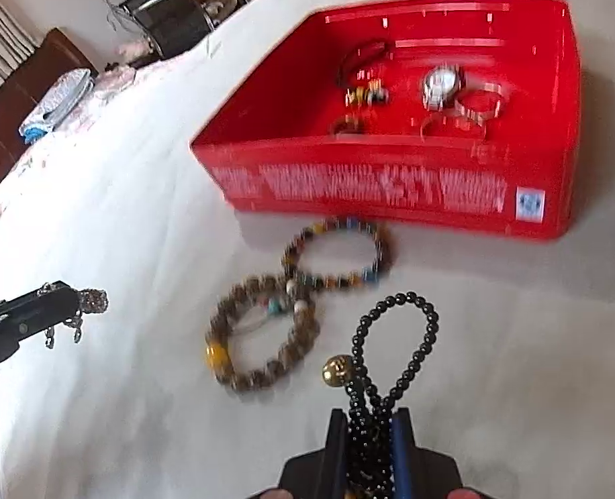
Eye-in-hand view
Which object has the greater depth, the watch at (442, 83) or the red box at (387, 188)? Return JSON.
=> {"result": "watch"}
Based on this photo, what's the distance between the red box at (387, 188) and the spot at pixel (216, 212), in millimetres? Return JSON.
=> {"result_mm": 158}
From the camera's point of view, is the spot at pixel (216, 212) more than 450 millimeters away? Return JSON.
=> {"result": false}
Find the depth of the spot at pixel (548, 253). Use millimetres. Return JSON.
=> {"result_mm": 201}
Estimate how far from the lens the spot at pixel (502, 41) is. Use millimetres. Return JSON.
=> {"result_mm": 322}
